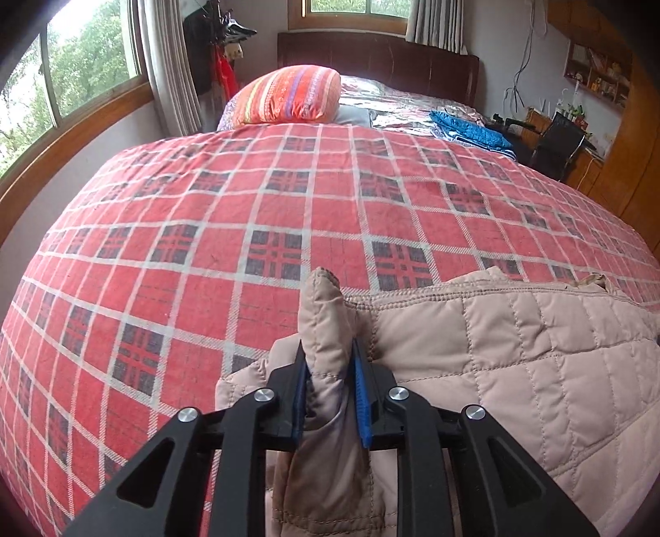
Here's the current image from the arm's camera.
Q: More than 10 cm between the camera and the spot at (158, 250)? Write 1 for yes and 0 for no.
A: 1
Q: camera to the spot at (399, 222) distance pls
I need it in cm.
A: 20.0 cm
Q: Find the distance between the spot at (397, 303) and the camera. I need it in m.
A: 0.133 m
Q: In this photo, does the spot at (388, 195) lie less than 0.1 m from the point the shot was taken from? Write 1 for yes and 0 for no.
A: 0
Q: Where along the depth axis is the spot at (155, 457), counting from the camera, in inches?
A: 1.8 in
